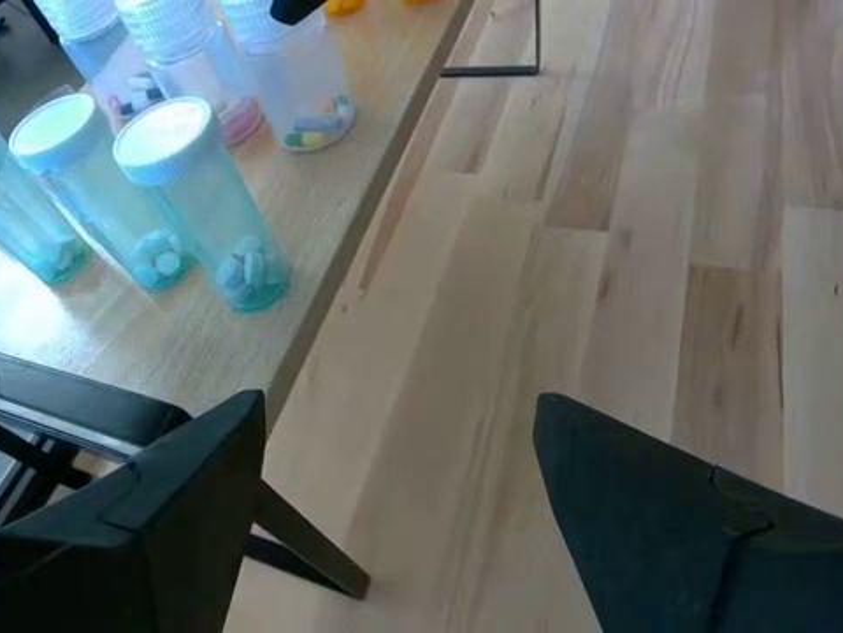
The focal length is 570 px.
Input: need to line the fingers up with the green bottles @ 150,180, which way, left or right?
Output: Left
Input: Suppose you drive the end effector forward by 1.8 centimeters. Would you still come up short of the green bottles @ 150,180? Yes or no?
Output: Yes
